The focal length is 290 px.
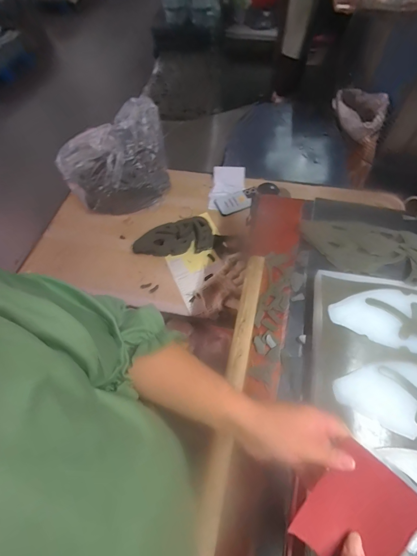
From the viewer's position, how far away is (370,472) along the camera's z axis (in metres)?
0.284

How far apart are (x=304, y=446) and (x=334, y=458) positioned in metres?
0.029

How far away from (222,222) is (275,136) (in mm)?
859

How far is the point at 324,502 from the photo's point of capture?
11.36 inches

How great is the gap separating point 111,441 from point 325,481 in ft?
0.728

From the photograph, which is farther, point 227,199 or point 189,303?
point 227,199

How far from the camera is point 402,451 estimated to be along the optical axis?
387 millimetres

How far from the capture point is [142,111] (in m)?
0.922

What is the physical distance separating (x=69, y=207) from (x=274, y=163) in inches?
41.50

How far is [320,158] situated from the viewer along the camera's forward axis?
157.7cm

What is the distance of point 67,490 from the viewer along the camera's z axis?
0.182 m

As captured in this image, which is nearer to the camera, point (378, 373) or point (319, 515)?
point (319, 515)

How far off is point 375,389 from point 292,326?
155mm

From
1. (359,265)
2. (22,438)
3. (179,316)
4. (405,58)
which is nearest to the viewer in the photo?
(22,438)

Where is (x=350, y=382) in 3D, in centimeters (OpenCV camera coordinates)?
(21.5, 15.9, 43.7)

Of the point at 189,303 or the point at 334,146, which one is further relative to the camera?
the point at 334,146

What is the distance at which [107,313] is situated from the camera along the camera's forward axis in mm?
315

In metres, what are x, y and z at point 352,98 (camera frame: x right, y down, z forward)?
(0.909, -1.135, 1.826)

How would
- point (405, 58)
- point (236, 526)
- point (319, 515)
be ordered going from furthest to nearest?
point (405, 58) → point (236, 526) → point (319, 515)

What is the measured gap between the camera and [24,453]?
168 millimetres

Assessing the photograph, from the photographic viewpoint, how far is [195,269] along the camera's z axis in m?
0.919

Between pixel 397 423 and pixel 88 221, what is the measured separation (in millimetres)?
998

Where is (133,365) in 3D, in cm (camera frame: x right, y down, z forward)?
(-8.4, 9.8, 32.3)
